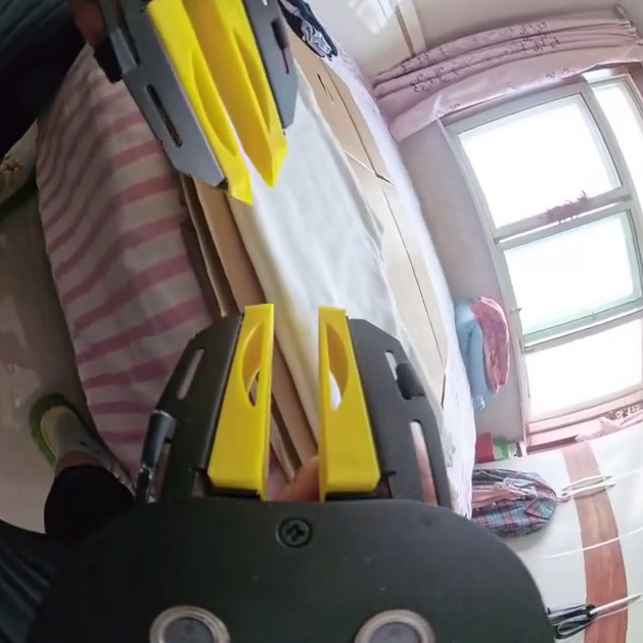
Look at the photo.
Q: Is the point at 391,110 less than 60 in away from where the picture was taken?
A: Nope.
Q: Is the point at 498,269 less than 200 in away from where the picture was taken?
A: Yep.
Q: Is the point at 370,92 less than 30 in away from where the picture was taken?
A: Nope.
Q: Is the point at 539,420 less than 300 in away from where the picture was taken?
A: Yep.
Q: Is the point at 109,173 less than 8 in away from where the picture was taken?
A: Nope.
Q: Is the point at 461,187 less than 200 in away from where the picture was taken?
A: Yep.
